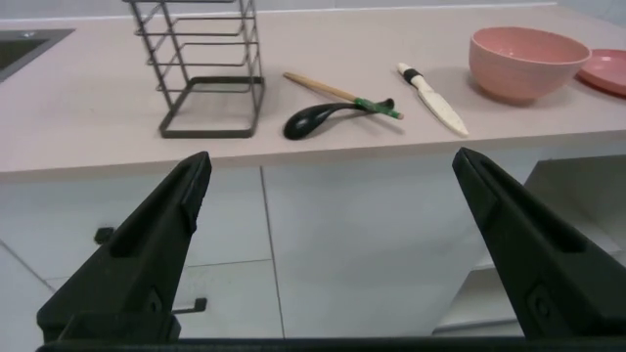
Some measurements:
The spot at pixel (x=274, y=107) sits 0.451 metres from the camera.
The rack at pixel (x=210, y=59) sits 0.588 metres from the camera.
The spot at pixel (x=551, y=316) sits 0.076 metres from the camera.
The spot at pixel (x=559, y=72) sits 0.394 metres from the camera.
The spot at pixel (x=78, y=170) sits 0.364 metres from the camera.
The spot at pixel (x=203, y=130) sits 0.390 metres from the camera.
